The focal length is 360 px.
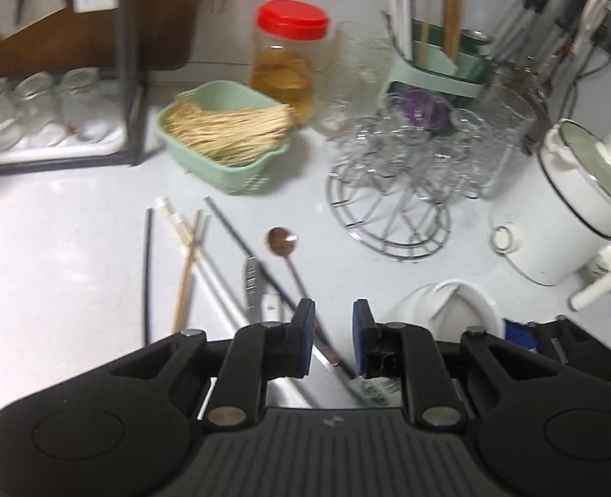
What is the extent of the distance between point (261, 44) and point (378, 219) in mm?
255

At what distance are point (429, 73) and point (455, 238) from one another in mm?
221

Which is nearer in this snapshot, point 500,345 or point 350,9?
point 500,345

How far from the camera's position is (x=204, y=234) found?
1.211ft

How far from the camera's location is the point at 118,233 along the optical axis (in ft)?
1.131

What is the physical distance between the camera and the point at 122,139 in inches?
14.84

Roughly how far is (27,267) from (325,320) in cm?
31.5

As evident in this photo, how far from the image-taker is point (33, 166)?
348mm

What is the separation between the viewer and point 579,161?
0.315 m

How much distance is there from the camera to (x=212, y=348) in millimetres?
92

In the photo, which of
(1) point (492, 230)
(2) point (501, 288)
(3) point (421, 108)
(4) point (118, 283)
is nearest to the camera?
(4) point (118, 283)

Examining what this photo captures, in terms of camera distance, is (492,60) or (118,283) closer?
(118,283)

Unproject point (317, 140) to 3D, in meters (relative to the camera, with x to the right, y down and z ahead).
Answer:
(0.016, -0.151, 0.494)

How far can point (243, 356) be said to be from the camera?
0.084 meters

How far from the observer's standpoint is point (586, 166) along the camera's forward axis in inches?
12.27

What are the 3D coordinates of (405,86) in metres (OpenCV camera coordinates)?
(0.130, -0.214, 0.438)

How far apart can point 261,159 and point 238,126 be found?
0.050 meters
